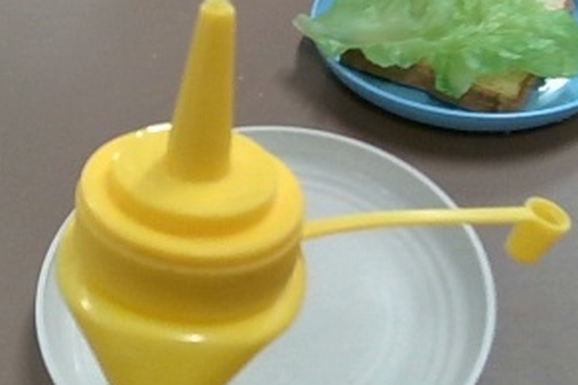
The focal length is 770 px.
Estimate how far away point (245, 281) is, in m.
0.123
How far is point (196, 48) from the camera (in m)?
0.121
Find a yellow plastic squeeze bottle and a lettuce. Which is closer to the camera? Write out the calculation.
Yellow plastic squeeze bottle: pixel (182, 275), depth ≈ 12.1 cm
Lettuce: pixel (484, 28), depth ≈ 47.0 cm
Compare the depths: 12.1 < 47.0
Closer to the camera: yellow plastic squeeze bottle
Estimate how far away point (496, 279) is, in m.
0.363
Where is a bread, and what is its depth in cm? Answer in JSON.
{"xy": [502, 91], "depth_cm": 43.9}
